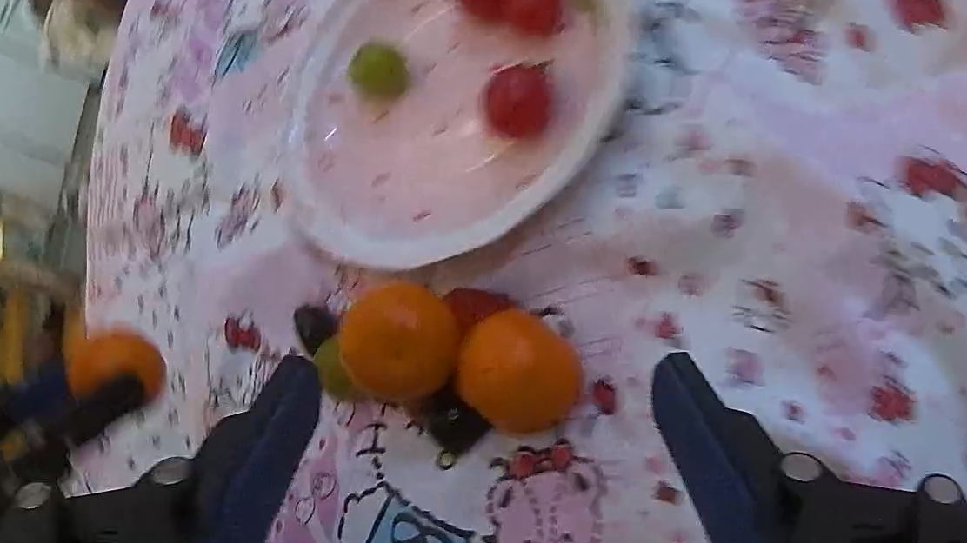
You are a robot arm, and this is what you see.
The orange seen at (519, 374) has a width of 4 centimetres.
